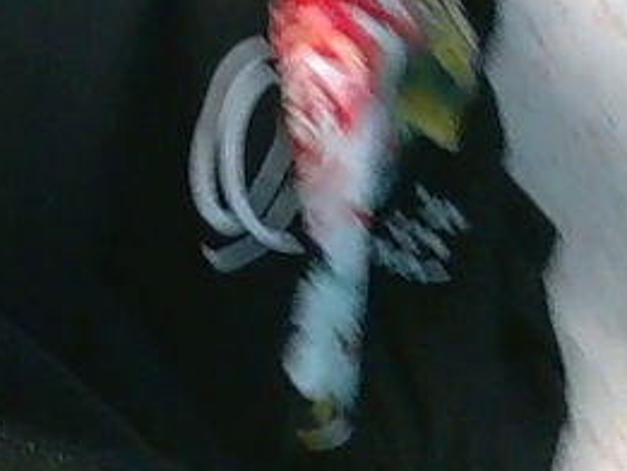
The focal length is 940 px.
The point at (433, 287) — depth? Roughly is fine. 27 centimetres.
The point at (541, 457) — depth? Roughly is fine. 28 centimetres.
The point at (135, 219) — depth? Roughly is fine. 24 centimetres.
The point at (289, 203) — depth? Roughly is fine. 23 centimetres.
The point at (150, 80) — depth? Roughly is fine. 25 centimetres.
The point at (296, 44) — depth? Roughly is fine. 24 centimetres.
